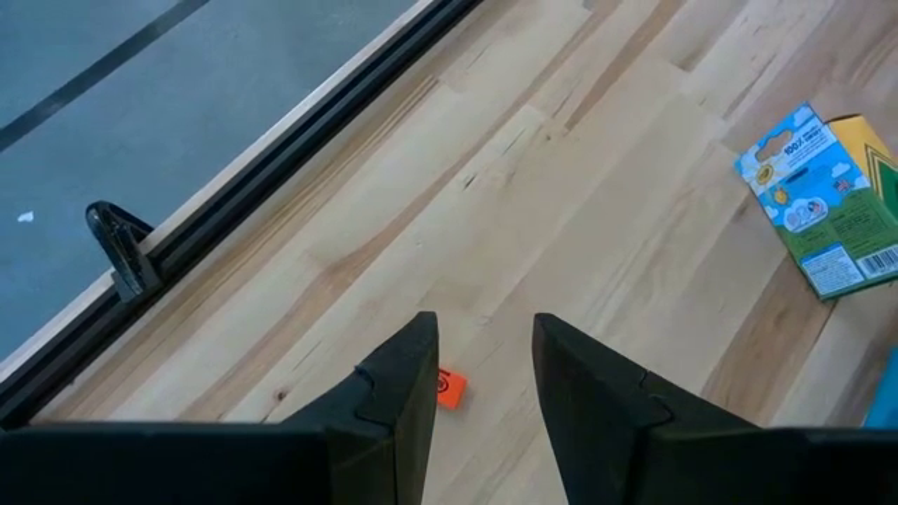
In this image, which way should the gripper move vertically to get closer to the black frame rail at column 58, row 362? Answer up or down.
down
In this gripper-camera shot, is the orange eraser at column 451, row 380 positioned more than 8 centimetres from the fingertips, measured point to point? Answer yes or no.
Yes.
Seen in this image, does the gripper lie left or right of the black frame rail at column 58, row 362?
right
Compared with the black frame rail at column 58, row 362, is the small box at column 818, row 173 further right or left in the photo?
right
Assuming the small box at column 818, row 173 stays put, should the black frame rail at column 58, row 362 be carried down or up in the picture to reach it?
up
